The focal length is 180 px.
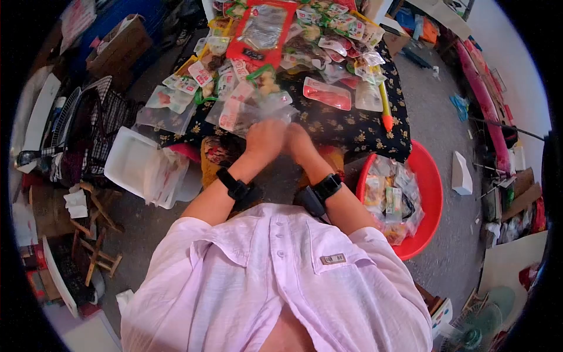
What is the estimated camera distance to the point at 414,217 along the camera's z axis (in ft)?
2.726

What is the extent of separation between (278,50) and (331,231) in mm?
465

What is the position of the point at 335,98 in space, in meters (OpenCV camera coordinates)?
(0.146, -0.219, 0.454)

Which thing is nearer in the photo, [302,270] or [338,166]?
[302,270]

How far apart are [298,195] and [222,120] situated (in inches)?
10.28

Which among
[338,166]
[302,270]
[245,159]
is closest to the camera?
[302,270]

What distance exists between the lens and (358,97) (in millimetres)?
457

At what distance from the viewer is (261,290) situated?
16.9 centimetres

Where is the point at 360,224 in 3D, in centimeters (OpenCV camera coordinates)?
(15.4, 9.5, 32.5)

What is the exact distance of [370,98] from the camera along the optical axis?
17.46 inches

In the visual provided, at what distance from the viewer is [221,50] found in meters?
0.384

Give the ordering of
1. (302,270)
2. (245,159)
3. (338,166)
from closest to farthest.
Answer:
(302,270)
(245,159)
(338,166)

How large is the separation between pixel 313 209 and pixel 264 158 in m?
0.143

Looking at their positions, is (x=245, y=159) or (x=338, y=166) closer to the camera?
(x=245, y=159)

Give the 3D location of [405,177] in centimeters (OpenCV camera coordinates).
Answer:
(71.1, 0.8, 86.1)

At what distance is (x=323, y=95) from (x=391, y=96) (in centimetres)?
25.1

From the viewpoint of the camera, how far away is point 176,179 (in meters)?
0.573

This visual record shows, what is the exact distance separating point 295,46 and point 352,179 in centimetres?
71.6

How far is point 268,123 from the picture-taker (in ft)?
1.175

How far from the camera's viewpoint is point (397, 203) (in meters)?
0.823

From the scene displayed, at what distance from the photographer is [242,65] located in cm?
39.8

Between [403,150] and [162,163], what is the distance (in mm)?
788
